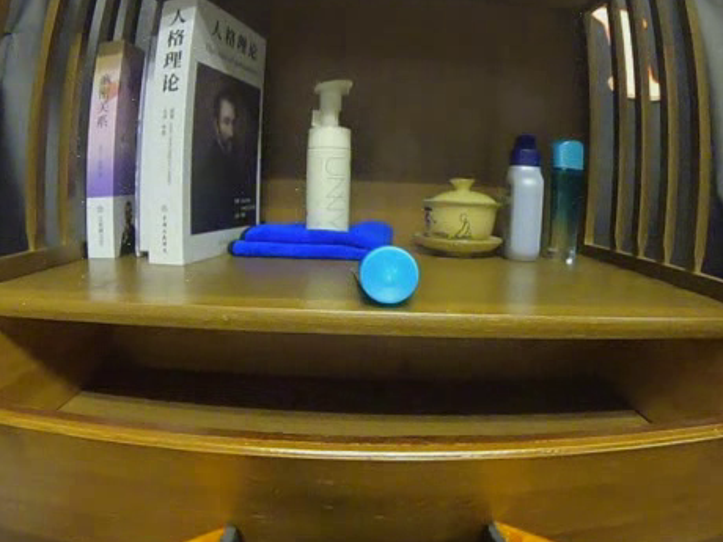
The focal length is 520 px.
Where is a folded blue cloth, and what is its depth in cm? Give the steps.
Position in the image: (302, 239)
Edge pixels: (230, 246), (390, 240)
Apparent size = sqrt((390 - 230)^2 + (246 - 240)^2) = 160 px
Real size: about 14.6 cm
Depth = focal length * real size / apparent size = 520 * 14.6 / 160 = 47.5 cm
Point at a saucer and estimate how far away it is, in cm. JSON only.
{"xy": [462, 249], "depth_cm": 48.4}
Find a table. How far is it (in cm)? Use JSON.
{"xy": [566, 310], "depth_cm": 28.3}
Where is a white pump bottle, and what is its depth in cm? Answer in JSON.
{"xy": [327, 159], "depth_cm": 48.4}
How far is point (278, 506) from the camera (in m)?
0.136
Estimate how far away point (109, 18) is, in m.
0.395
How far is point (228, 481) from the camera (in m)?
0.134
